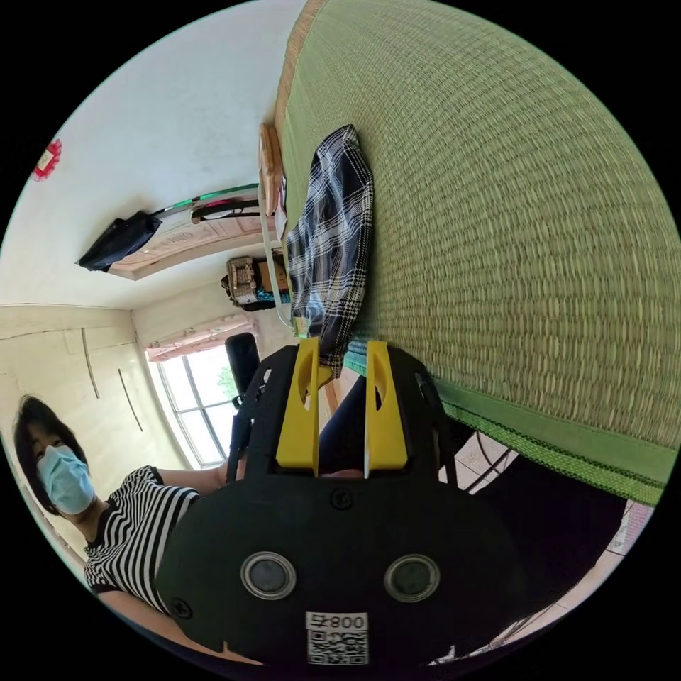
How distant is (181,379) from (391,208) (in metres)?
4.050

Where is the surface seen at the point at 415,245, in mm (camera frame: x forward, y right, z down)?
(117, 46, -66)

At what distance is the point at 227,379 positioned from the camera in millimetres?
3004

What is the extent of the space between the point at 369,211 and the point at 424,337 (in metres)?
0.117

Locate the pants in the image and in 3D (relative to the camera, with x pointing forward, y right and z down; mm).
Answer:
(333,234), at (219, -13, -134)

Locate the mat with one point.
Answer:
(511,213)

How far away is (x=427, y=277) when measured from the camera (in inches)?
4.50

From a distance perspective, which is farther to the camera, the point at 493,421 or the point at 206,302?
the point at 206,302

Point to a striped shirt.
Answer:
[135, 525]

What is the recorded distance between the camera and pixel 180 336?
2.456 meters

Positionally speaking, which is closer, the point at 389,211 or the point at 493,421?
the point at 493,421

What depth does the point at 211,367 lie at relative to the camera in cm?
289.0

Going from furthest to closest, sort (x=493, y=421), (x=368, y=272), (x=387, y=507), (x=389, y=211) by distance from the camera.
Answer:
(x=368, y=272) → (x=389, y=211) → (x=493, y=421) → (x=387, y=507)

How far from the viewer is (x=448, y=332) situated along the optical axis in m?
0.108

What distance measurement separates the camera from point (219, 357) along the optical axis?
2.890 meters

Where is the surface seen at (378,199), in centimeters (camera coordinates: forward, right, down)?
(13.8, 2.8, -12.1)

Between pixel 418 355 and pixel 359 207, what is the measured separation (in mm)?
141

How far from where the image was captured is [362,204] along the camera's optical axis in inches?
6.06

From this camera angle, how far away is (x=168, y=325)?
2.398 metres

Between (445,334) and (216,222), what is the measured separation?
1849 millimetres
